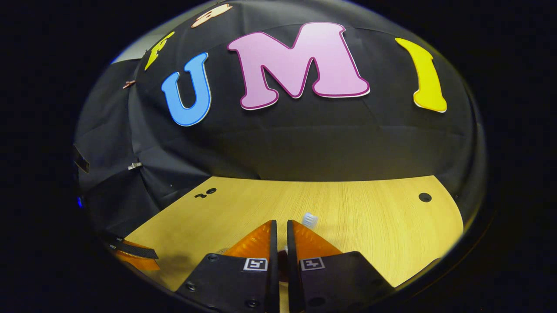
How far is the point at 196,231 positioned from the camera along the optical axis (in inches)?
12.39

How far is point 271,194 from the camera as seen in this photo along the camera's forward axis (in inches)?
18.47

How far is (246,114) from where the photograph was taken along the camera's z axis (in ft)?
1.292

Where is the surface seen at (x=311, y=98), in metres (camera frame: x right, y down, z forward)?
(0.082, -0.180, 0.319)

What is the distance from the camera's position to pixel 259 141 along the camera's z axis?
445 mm

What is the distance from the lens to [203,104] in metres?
0.397

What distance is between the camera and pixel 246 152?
49.3 cm

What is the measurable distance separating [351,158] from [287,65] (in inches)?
13.78

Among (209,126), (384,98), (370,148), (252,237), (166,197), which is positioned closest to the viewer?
(252,237)

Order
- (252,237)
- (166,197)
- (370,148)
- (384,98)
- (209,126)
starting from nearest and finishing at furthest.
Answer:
1. (252,237)
2. (384,98)
3. (370,148)
4. (209,126)
5. (166,197)

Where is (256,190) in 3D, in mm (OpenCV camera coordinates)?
(-89, 131, 518)

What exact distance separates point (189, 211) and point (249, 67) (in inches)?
23.51

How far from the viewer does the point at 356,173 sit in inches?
15.96

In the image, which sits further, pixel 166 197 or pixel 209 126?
pixel 166 197

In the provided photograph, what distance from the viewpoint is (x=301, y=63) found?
0.266 meters

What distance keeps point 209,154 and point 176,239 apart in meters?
0.416

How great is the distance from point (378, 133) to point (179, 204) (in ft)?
2.651

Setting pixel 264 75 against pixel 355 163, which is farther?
pixel 355 163

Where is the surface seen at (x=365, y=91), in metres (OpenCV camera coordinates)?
(0.218, -0.198, 0.262)

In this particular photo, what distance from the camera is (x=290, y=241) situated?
9.4 cm

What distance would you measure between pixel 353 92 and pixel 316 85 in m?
0.096

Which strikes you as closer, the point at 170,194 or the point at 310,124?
the point at 310,124

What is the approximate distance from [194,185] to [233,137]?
1.598ft
